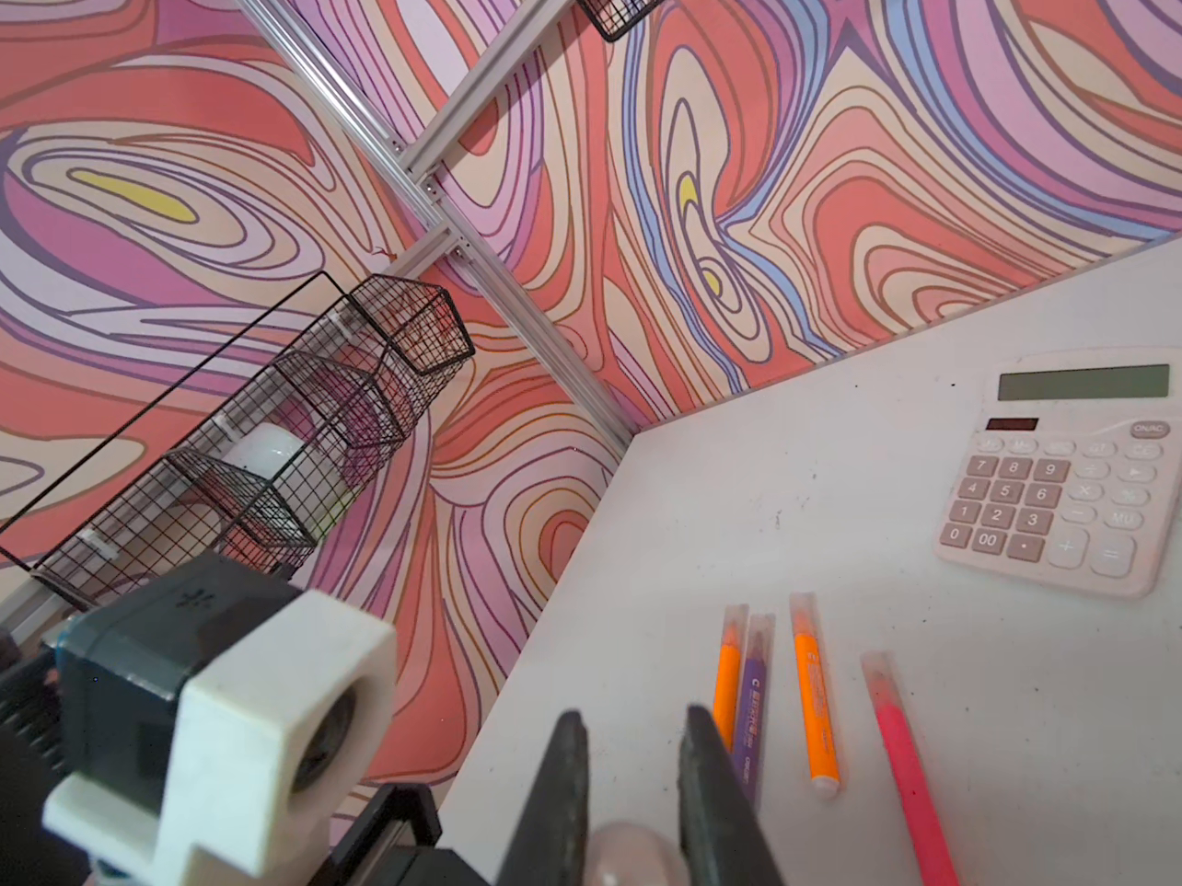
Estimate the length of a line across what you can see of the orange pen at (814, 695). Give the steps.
Actual size ≈ 13.3 cm
Opposite edges: (801, 593), (827, 798)
Size in pixels = √((827 − 801)² + (798 − 593)²) = 207 px
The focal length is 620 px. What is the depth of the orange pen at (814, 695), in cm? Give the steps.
Depth = focal length × actual size ÷ size in pixels = 620 × 13.3 ÷ 207 = 39.8 cm
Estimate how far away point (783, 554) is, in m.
0.52
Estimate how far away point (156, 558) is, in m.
0.54
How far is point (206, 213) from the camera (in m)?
0.65
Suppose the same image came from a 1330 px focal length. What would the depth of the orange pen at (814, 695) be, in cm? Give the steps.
Depth = focal length × actual size ÷ size in pixels = 1330 × 13.3 ÷ 207 = 85.5 cm
